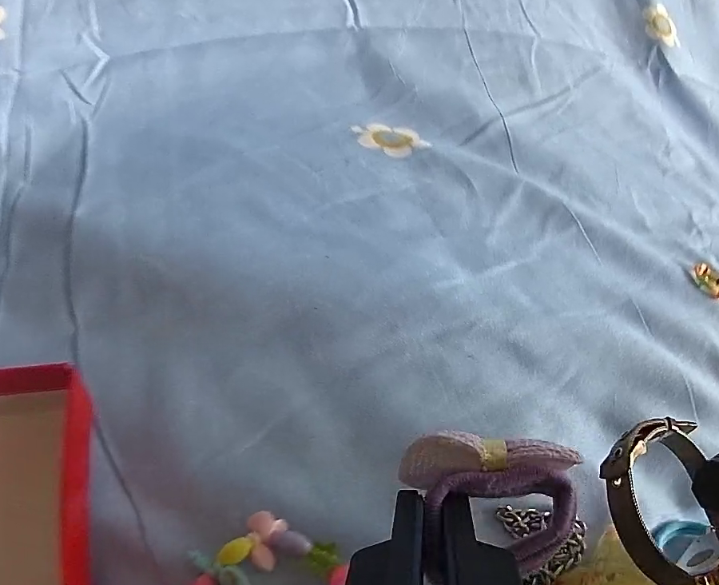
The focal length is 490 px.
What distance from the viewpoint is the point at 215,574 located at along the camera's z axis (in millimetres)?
138

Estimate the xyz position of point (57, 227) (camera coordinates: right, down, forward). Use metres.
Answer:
(-0.174, -0.045, 0.245)

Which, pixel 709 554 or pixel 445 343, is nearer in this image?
pixel 709 554

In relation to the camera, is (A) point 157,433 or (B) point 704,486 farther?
(A) point 157,433

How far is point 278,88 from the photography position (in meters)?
0.325

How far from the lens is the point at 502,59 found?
358 millimetres

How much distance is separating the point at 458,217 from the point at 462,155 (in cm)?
6.5

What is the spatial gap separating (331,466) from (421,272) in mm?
101

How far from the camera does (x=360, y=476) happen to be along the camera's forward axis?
0.563ft

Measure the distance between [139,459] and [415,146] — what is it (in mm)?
237

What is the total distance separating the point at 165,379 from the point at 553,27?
406mm

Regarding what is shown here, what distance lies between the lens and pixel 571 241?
26.0 cm

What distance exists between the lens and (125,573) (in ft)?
0.455

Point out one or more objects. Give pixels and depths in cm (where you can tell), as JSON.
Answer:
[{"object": "red box", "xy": [77, 497], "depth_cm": 13.5}, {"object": "purple hair tie", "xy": [517, 497]}, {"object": "blue bedsheet", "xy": [293, 217], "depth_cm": 25.1}]

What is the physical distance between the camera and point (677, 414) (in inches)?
7.43

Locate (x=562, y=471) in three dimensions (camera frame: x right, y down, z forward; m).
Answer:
(0.050, 0.044, 0.110)

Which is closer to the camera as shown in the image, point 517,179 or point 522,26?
point 517,179

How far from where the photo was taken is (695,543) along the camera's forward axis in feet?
0.475
